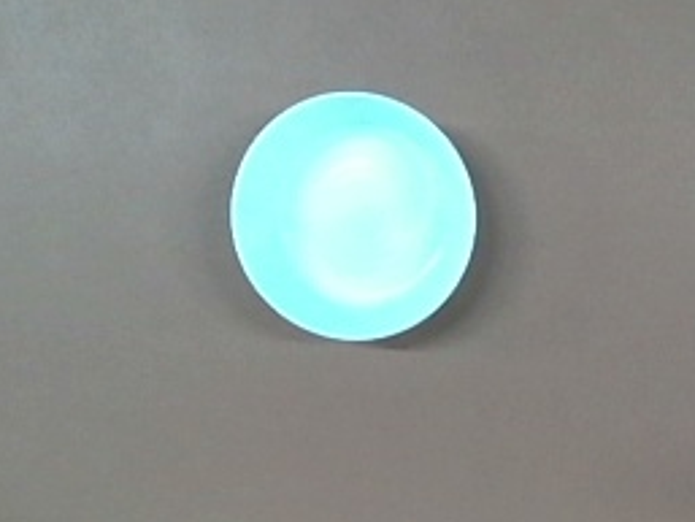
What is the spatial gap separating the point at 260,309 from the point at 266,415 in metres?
0.06

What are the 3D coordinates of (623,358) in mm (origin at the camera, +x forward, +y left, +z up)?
(540, -145, -51)

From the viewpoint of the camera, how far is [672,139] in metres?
0.54

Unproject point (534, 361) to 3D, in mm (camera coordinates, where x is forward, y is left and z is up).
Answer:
(547, -99, -53)

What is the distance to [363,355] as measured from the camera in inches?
22.12

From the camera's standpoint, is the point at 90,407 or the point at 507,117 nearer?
the point at 507,117

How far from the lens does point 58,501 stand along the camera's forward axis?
0.59 meters

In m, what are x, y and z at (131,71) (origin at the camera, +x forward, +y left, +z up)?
(0.580, 0.108, 0.095)

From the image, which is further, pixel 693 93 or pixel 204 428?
pixel 204 428

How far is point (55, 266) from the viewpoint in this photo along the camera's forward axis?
0.59 m

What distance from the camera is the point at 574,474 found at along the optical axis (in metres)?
0.54

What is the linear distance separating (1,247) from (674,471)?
1.238ft

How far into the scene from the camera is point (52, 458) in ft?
1.93

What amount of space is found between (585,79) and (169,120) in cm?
21.6

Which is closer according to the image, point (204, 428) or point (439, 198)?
point (439, 198)

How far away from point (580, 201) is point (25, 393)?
0.31 metres

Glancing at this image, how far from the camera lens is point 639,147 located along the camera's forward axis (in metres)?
0.54

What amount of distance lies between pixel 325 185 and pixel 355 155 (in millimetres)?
22

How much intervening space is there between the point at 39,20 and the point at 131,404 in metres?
0.20

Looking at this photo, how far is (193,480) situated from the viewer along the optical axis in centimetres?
57.6

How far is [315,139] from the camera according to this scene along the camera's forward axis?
546mm
